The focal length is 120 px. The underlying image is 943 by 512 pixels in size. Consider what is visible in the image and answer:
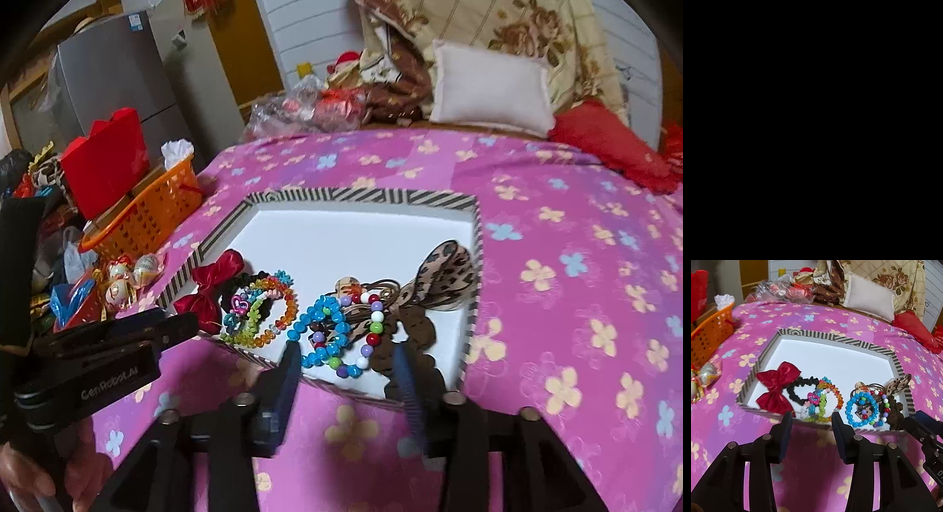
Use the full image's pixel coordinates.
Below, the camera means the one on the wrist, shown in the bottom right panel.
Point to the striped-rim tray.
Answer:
(832, 337)

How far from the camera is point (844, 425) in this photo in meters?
0.095

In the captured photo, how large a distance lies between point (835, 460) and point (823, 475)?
0.030 metres

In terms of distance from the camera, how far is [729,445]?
5.9 cm

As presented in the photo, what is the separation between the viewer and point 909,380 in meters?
0.186

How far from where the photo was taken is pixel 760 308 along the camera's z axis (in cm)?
46.3

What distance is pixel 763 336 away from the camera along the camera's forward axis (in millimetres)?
326

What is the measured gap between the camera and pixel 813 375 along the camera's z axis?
244 millimetres

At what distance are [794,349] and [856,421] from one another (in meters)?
0.218

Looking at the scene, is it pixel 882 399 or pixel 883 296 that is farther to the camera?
pixel 883 296

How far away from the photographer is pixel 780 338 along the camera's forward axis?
0.297 metres

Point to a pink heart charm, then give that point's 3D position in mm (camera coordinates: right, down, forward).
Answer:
(813, 399), at (-6, 21, 192)

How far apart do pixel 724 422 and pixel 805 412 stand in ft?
0.510

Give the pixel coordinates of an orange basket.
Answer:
(700, 337)

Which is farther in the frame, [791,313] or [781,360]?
[791,313]

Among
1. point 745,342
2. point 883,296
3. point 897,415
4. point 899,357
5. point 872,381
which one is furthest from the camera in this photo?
point 883,296

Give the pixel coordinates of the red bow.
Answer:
[776, 389]

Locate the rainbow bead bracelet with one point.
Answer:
(832, 402)

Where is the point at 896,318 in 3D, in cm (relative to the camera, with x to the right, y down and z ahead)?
(58.9, -48.9, 62.4)

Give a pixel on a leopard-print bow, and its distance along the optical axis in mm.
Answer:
[897,385], 201 mm

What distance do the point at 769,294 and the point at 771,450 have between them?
78.4cm

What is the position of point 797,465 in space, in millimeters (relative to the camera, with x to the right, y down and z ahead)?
(-27, 118, 147)

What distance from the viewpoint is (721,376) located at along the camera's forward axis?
0.725ft
